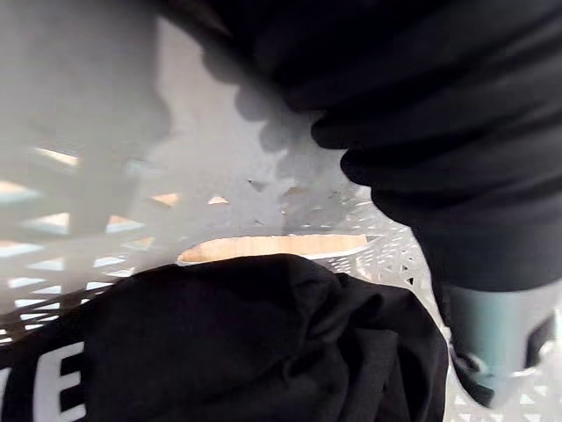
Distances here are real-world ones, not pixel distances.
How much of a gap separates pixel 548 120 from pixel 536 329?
77 mm

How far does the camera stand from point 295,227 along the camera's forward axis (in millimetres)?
123

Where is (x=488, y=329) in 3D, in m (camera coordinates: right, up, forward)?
(0.065, -0.035, 0.085)

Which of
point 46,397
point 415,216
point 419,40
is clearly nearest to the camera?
point 419,40

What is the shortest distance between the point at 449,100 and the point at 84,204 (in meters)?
0.077

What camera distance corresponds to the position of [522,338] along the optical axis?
8.5 centimetres

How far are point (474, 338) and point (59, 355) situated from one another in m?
0.137

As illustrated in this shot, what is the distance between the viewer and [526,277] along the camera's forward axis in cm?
6.5

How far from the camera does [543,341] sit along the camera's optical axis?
0.279 feet

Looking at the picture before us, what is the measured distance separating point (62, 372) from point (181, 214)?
61mm

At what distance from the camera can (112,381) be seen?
0.278ft

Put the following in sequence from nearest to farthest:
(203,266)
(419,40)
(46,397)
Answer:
(419,40) → (46,397) → (203,266)

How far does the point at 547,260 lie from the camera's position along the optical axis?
0.062 metres

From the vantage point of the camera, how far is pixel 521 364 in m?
0.092

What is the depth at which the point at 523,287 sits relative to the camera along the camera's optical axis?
67 millimetres

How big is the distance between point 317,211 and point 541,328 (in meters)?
0.082

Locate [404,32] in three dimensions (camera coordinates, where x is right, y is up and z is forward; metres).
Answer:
(0.012, 0.020, 0.028)

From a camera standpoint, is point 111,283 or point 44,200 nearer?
point 44,200

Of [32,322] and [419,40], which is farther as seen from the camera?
[32,322]

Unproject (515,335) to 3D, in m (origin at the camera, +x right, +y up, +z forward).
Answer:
(0.073, -0.037, 0.084)

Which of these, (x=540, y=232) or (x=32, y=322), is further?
(x=32, y=322)

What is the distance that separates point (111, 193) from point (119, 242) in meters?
0.017

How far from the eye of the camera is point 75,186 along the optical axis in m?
0.061
